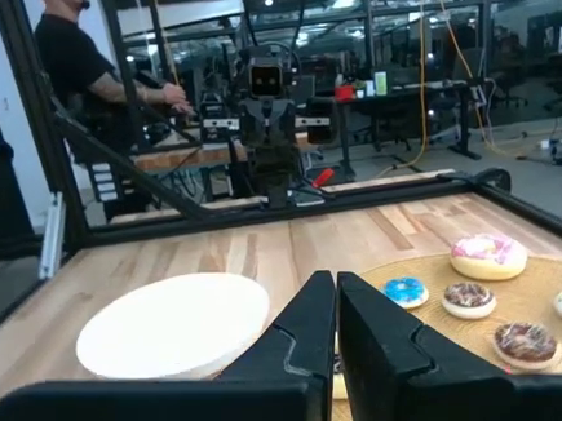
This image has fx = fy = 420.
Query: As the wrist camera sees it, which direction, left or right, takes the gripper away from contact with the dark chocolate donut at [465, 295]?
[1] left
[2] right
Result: [1]
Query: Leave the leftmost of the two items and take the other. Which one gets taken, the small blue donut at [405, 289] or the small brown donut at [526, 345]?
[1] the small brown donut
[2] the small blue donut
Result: [1]
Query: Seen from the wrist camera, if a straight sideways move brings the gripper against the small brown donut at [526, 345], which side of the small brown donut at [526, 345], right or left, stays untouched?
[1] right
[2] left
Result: [1]
